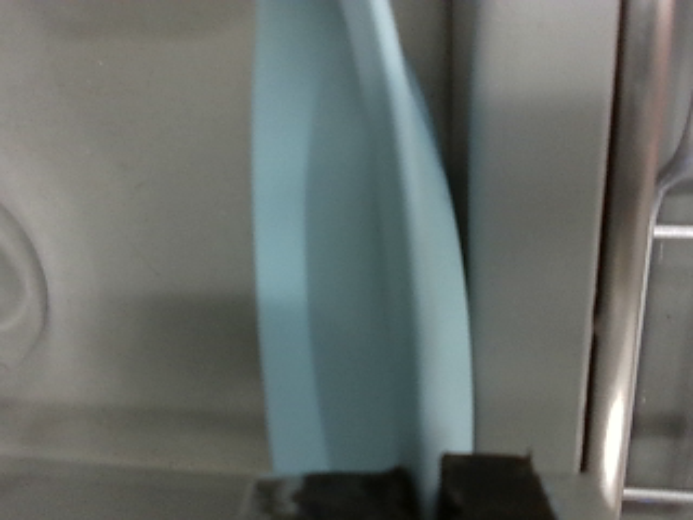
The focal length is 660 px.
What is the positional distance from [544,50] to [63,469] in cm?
24.6

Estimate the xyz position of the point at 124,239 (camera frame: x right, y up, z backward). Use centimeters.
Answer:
(-7.8, 0.6, -22.3)

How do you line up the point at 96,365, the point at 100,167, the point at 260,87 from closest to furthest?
the point at 260,87 → the point at 100,167 → the point at 96,365

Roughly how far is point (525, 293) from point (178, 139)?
5.97 inches

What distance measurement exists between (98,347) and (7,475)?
0.066 m

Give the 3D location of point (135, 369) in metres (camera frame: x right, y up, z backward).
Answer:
(-0.080, -0.040, -0.239)

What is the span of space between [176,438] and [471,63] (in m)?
0.206

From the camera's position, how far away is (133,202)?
21.8 cm

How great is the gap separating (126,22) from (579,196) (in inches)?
6.51

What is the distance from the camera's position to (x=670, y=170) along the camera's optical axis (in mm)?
167

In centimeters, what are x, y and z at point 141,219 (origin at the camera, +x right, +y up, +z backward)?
(-7.1, 1.3, -22.0)

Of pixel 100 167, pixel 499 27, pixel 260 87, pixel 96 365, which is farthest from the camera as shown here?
pixel 96 365

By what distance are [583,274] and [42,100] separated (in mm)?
189

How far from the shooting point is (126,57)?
7.98 inches

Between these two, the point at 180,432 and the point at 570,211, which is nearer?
the point at 570,211

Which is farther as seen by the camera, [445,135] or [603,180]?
[445,135]

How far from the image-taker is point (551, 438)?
9.1cm

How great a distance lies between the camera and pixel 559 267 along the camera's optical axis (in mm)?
83

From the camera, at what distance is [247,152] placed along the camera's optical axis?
206mm

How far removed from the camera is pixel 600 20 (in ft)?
0.241

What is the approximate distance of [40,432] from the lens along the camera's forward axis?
256mm

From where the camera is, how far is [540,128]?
7.8 centimetres

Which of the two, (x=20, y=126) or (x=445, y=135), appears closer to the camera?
(x=445, y=135)
